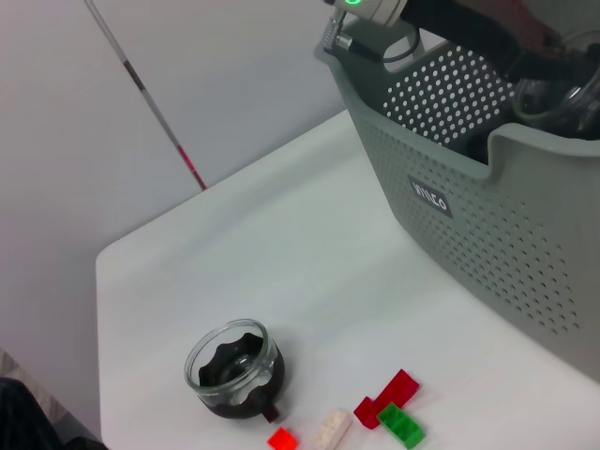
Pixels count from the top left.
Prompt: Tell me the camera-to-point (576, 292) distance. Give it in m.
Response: 0.317 m

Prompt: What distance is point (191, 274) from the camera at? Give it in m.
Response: 0.686 m

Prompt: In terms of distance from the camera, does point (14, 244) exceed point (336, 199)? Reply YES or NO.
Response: YES

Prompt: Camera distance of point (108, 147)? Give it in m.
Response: 0.786 m

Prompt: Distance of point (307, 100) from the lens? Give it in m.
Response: 0.864 m

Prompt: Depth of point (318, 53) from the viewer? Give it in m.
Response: 0.493 m

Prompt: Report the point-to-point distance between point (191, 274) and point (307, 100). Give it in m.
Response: 0.337 m

